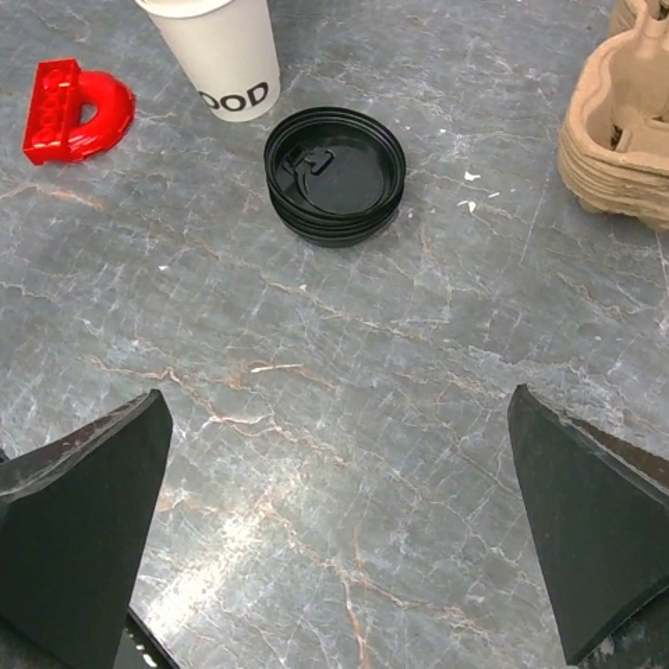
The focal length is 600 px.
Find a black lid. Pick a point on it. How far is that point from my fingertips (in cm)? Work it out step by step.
Where the fingertips would meet: pixel (337, 404), depth ≈ 15.0 cm
Black lid: pixel (332, 152), depth ≈ 40.7 cm
Forward = object depth - fingertip depth = 40.7 - 15.0 = 25.7 cm
Right of the fingertips ≈ -0.6 cm
Down from the fingertips ≈ -14.1 cm
Straight-line distance = sqrt(forward^2 + right^2 + down^2) = sqrt(25.7^2 + (-0.6)^2 + (-14.1)^2) = 29.3 cm
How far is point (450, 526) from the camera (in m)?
0.336
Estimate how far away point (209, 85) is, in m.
0.439
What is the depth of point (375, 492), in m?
0.349
